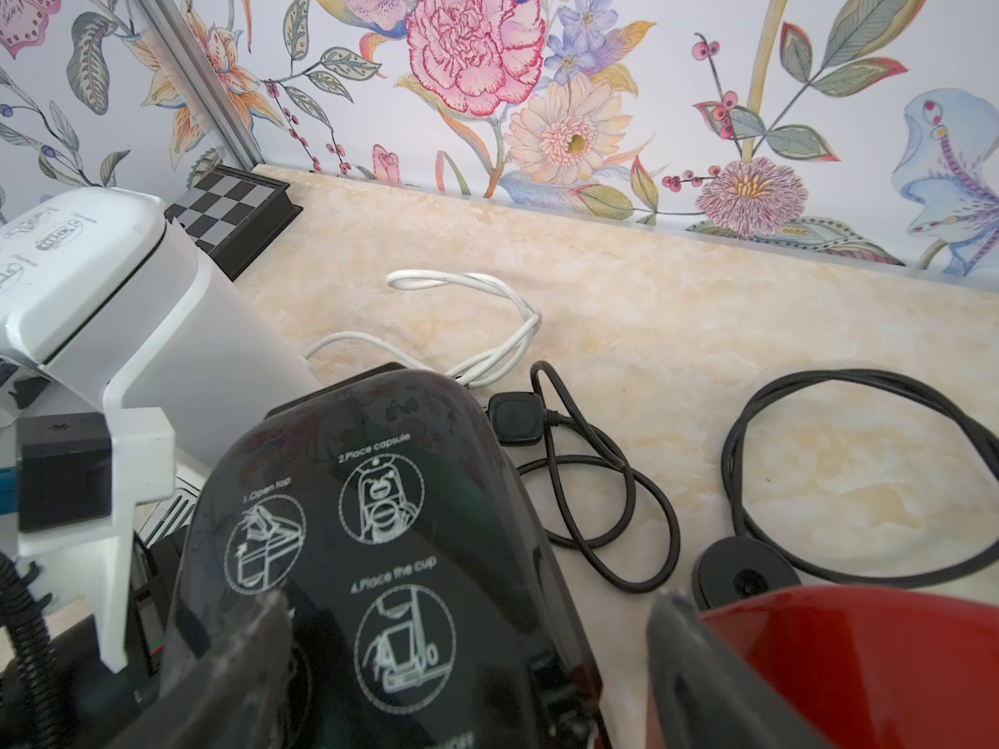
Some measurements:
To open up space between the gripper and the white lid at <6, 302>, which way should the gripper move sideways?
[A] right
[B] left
A
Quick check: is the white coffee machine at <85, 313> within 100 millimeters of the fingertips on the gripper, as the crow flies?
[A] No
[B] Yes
A
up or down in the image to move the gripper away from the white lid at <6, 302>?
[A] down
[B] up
A
